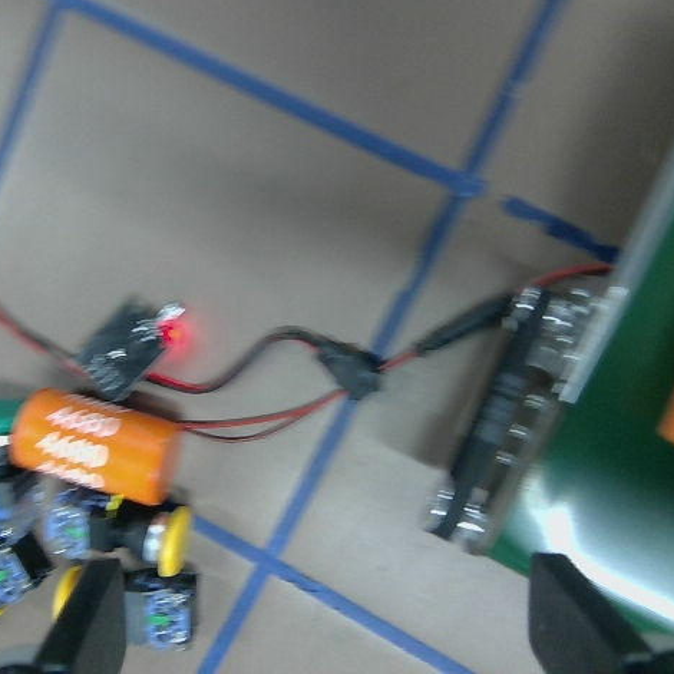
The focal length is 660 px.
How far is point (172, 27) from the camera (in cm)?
36.5
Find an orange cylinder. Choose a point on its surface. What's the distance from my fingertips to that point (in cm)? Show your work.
Where the fingertips would meet: at (320, 570), depth ≈ 16.0 cm
Orange cylinder: at (101, 445), depth ≈ 34.7 cm
Ahead = object depth - fingertip depth = 34.7 - 16.0 = 18.7 cm
Right of the fingertips ≈ -10.1 cm
Down from the fingertips ≈ 0.3 cm
Total distance = √(ahead² + right² + down²) = √(18.7² + (-10.1)² + 0.3²) = 21.3 cm
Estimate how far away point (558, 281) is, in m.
0.343
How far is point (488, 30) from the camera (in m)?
0.339
